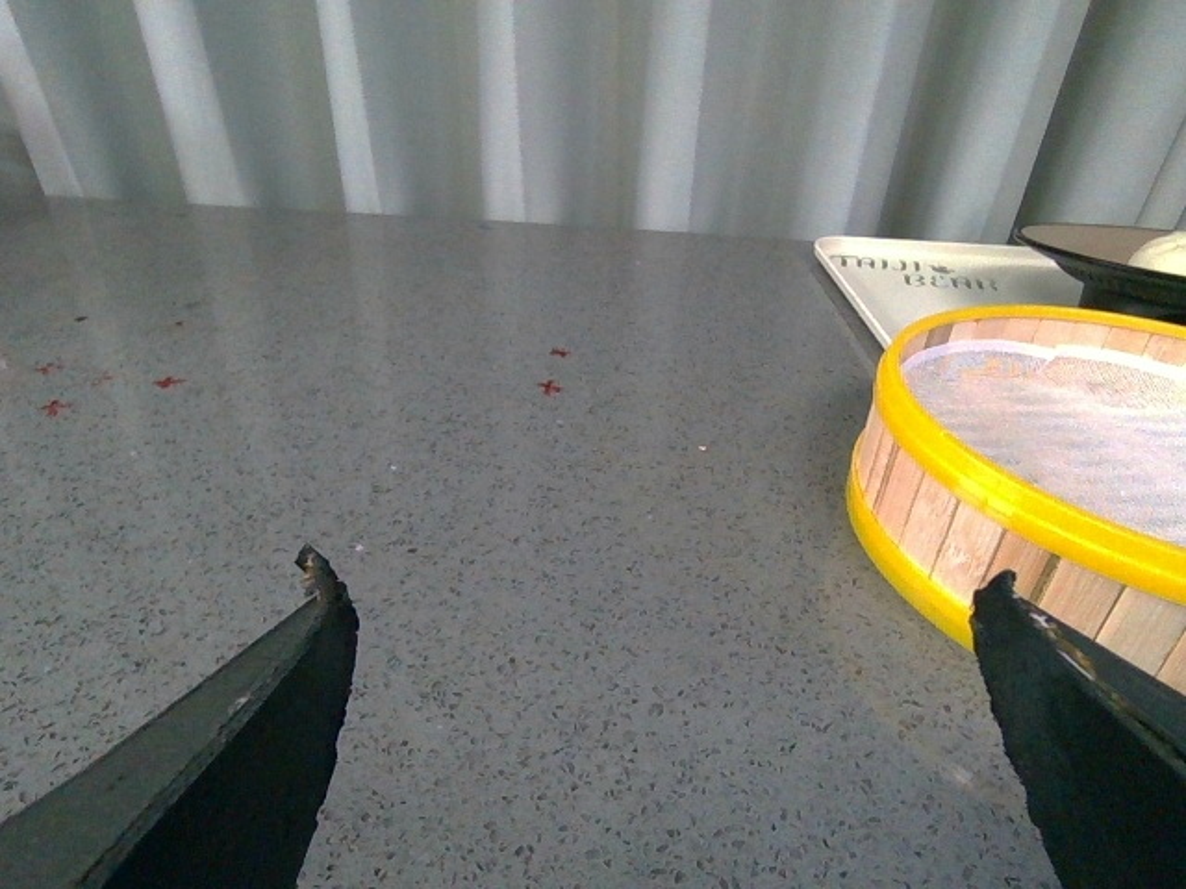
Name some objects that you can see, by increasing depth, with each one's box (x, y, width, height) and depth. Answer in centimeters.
1. round wooden yellow-rimmed tray: [847, 306, 339, 385]; 26.0 cm
2. white curtain: [0, 0, 1186, 243]; 66.5 cm

